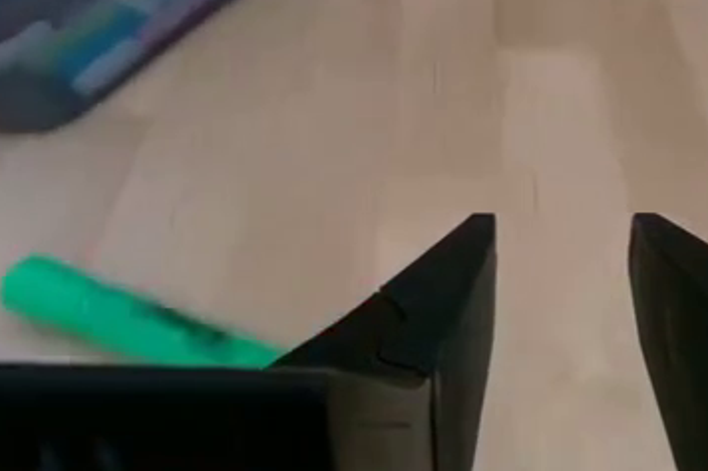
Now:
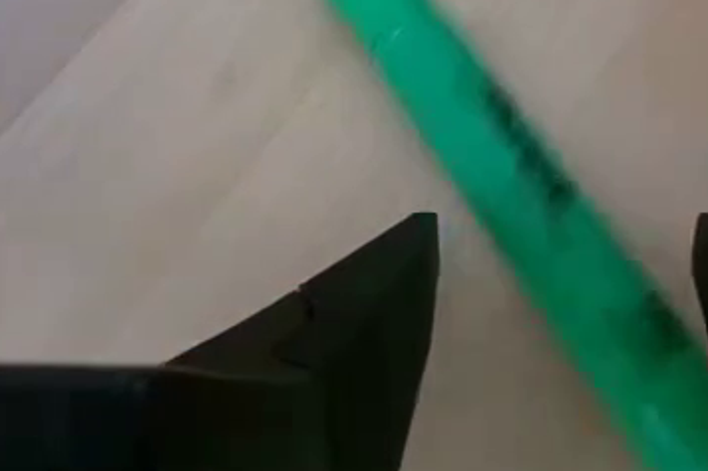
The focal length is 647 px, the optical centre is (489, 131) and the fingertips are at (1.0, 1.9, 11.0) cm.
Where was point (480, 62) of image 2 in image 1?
[145, 299]
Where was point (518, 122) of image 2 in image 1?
[178, 316]
